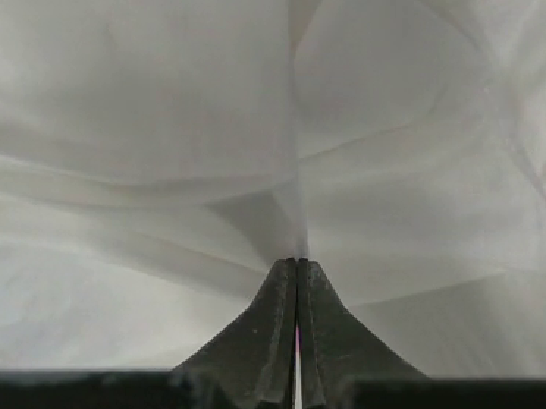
The estimated depth of the surface at x=512, y=403 from the camera is 3.1 cm.
By my estimate, the surface at x=216, y=266 is 22.0 cm from the camera.
The z-distance from the camera to the surface at x=507, y=145 is 16.3 cm.
Measured from the camera, the surface at x=284, y=183 sits behind the surface at x=380, y=356 by 10.7 cm.
The picture puts the surface at x=250, y=258 at a depth of 21.2 cm.
The range from the camera to the surface at x=195, y=321 is 23.9 cm.
